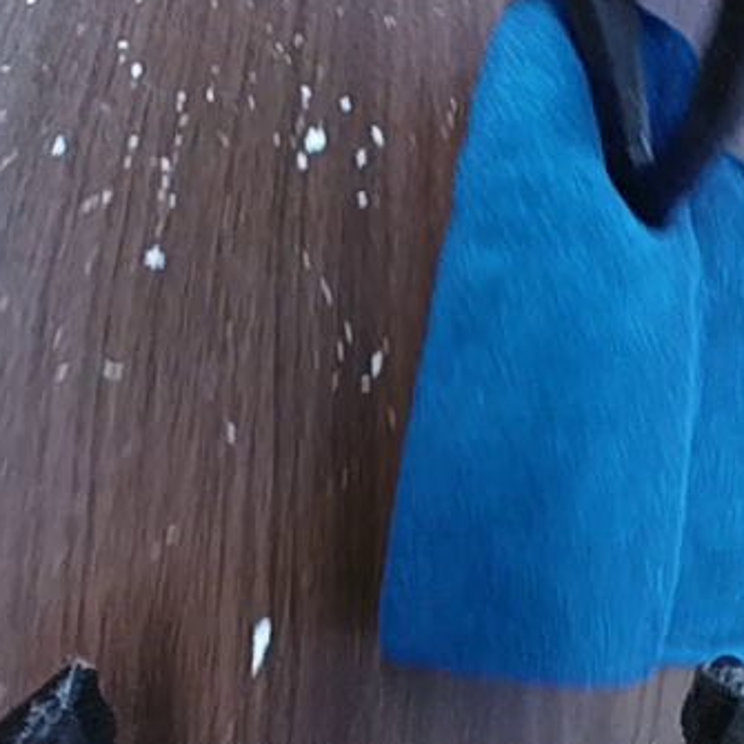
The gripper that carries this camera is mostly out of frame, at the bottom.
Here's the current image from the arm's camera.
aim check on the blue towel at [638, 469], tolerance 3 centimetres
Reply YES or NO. NO
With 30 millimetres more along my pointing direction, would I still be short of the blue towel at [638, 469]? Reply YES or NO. YES
